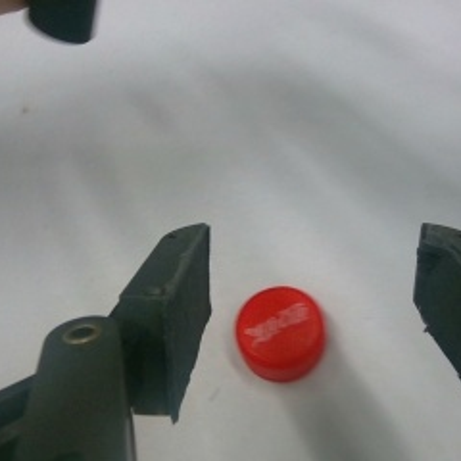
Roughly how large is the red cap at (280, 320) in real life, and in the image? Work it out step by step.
Physical size ≈ 3.0 cm
Opposite edges: (280, 287), (280, 381)
Apparent size = 381 - 287 = 94 px
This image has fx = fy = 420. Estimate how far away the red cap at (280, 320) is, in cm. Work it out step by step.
Distance from the camera = focal length * physical size / apparent size = 420 * 3.0 / 94 = 13.4 cm
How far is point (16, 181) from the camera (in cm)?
20.5
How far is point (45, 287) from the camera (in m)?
0.165
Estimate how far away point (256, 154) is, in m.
0.196
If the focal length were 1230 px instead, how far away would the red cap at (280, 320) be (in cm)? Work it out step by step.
Distance from the camera = focal length * physical size / apparent size = 1230 * 3.0 / 94 = 39.3 cm
